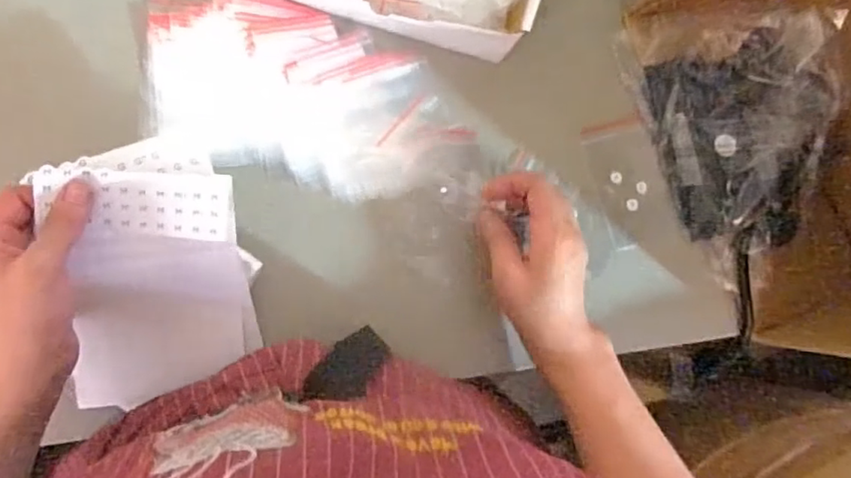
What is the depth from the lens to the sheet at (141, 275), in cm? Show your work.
Edge pixels: (114, 149), (172, 392)
True size parallel to the image plane ≈ 18.1 cm
Size in the image = sqrt((172 - 114)^2 + (392 - 149)^2) = 250 px
Focal length ≈ 600 px
Distance from the camera = focal length * true size / size in the image = 600 * 18.1 / 250 = 43.4 cm
